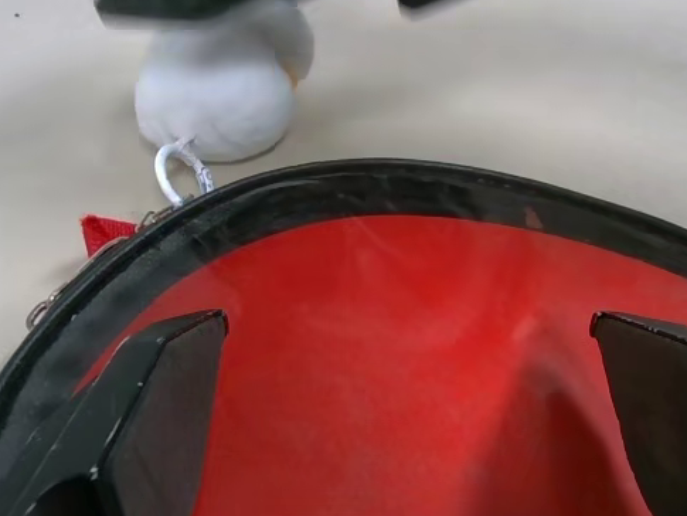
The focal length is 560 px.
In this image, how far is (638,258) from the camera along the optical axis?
0.437 ft

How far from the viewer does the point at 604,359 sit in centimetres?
10.1

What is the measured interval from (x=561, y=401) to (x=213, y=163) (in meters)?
0.125

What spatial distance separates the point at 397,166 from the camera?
14.1 cm

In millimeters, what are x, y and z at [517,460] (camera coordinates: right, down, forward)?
(33, 38, 102)

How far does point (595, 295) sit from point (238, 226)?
0.082 m

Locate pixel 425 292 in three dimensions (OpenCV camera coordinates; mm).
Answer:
(18, 8, 124)

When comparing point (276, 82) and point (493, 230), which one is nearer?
point (493, 230)

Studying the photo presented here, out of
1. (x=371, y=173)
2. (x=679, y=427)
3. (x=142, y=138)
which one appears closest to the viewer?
(x=679, y=427)

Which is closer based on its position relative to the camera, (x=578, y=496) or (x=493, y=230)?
(x=578, y=496)

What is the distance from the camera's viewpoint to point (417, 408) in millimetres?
107

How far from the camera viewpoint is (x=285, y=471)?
95mm

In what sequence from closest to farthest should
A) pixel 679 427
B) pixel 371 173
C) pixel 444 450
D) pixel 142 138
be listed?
pixel 679 427
pixel 444 450
pixel 371 173
pixel 142 138

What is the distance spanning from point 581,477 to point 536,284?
42 millimetres

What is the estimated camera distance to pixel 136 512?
6.3cm

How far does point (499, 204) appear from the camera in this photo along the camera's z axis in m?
0.137

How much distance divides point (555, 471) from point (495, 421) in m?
0.014

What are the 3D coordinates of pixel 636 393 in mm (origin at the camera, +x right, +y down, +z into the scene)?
(47, 22, 86)

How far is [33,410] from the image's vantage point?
0.098 m

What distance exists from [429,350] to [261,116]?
0.095m

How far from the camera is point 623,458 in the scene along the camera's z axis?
0.099 meters

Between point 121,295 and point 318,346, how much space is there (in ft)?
0.135
